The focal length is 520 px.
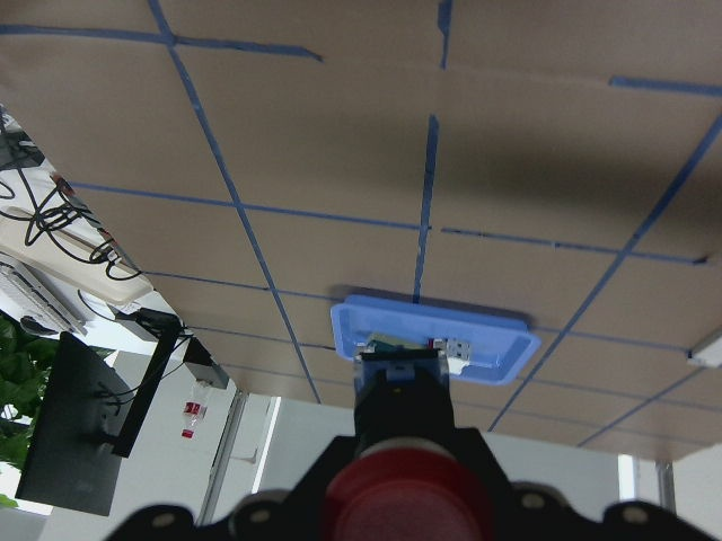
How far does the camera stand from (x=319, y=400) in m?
1.487

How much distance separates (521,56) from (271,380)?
1.128m

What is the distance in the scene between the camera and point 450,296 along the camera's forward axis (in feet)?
2.609

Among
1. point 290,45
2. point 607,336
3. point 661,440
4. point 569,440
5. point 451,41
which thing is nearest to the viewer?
point 451,41

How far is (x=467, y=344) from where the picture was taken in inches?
36.34

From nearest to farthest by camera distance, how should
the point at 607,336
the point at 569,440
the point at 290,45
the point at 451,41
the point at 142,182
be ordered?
the point at 451,41, the point at 290,45, the point at 142,182, the point at 607,336, the point at 569,440

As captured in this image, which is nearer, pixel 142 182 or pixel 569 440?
pixel 142 182

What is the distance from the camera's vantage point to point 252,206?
669mm

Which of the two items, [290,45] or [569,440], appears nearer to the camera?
[290,45]

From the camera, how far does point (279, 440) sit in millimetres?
2592

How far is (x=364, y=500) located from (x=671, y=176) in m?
0.508

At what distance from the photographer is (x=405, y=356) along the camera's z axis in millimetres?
209

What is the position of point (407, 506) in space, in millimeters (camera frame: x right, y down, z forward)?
(9, 50, 110)

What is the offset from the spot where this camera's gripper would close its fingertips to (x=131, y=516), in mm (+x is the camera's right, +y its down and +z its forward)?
(-60, -7, -52)

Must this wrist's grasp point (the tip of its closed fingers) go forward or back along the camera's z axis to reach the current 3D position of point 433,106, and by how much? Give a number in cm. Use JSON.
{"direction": "forward", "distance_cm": 31.5}

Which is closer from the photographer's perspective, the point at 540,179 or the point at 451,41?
the point at 451,41

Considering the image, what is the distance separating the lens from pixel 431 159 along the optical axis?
1.759 ft

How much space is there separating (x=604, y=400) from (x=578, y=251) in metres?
0.586

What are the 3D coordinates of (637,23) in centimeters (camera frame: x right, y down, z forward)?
(19.8, -17.9, 37.6)

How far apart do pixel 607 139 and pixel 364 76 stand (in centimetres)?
22.6

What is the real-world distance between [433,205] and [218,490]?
1143mm

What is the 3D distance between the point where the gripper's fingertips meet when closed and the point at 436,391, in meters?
0.026

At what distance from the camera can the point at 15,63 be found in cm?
51.8

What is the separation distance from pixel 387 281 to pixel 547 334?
283 mm

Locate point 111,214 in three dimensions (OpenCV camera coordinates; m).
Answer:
(-0.360, -0.080, 0.749)

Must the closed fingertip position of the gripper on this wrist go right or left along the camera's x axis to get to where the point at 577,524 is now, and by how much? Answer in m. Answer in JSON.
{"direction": "right", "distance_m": 0.031}

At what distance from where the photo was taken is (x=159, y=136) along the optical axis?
58.0 centimetres
